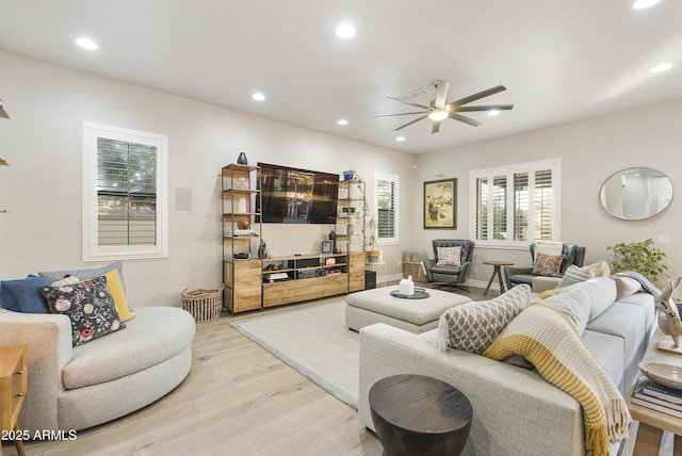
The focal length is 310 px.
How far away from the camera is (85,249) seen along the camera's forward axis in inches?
140

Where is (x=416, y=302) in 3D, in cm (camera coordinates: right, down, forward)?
(80, 79, 332)

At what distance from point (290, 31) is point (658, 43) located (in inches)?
135

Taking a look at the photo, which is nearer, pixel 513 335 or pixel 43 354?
pixel 513 335

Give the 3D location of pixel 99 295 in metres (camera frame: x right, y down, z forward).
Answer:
(-1.80, 0.51, 2.32)

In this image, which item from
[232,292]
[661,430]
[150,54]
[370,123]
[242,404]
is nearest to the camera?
[661,430]

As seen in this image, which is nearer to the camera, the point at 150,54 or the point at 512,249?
the point at 150,54

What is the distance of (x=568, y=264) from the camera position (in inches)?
186

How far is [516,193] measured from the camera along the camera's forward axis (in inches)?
230

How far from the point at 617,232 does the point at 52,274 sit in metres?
6.97

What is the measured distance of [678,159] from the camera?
429 centimetres

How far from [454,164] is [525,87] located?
300 cm

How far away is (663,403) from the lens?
1.28m

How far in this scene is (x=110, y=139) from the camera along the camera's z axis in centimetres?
372

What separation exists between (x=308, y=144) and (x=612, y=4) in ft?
13.7

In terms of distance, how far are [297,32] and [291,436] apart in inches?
125

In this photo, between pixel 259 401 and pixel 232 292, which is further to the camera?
pixel 232 292

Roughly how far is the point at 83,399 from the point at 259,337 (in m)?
1.73

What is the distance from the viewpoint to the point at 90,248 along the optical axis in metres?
3.58

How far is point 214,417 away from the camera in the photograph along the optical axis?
2055 mm

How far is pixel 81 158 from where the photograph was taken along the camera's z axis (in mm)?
3539

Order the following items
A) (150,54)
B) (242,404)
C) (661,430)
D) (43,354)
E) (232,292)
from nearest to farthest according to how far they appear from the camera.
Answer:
1. (661,430)
2. (43,354)
3. (242,404)
4. (150,54)
5. (232,292)

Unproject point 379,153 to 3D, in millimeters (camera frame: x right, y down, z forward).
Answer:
(858, -1634, 6844)
